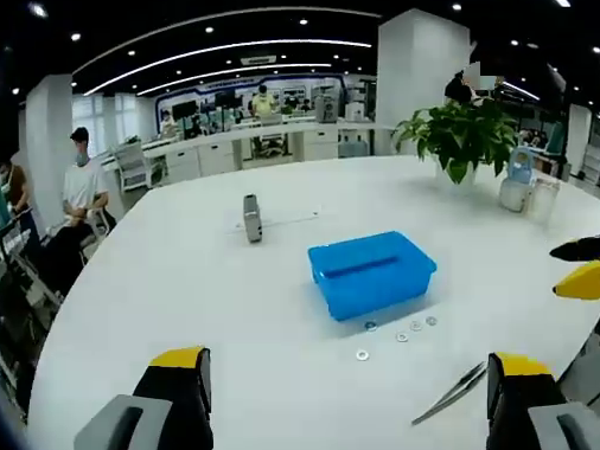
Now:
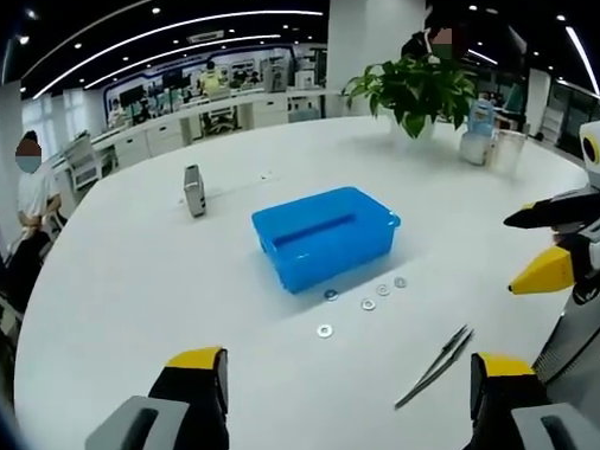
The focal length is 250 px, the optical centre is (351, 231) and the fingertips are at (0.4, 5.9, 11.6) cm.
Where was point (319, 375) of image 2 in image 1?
[352, 392]
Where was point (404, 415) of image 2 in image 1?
[420, 432]
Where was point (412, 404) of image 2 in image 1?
[427, 423]
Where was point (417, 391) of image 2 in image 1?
[433, 412]
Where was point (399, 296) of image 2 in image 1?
[429, 332]
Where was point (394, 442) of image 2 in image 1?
out of view
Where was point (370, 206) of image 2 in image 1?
[412, 251]
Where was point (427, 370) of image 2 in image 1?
[444, 395]
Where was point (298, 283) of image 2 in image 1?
[343, 313]
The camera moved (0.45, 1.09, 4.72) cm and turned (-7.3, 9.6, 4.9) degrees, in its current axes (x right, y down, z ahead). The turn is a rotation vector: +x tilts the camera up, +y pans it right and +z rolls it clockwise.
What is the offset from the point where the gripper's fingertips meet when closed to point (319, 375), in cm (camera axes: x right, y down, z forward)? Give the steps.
Match in image 1: (352, 392)
Lens distortion: too large to triangulate
Estimated depth ≈ 20.1 cm
Right of the camera ≈ -2.9 cm
Down from the camera ≈ 13.3 cm
Offset = (right, down, depth) - fingertips = (-2.9, 13.3, 20.1) - (0.4, 5.9, 11.6) = (-3.3, 7.4, 8.5) cm
Would the fingertips close on that exact spot? no
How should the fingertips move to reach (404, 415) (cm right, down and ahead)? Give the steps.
Match in image 1: (420, 432)
Lens distortion: too large to triangulate
Estimated depth ≈ 17.0 cm
Right of the camera ≈ 4.7 cm
Down from the camera ≈ 15.9 cm
Offset = (right, down, depth) - fingertips = (4.7, 15.9, 17.0) - (0.4, 5.9, 11.6) = (4.3, 10.0, 5.4) cm
Would the fingertips close on that exact spot? no
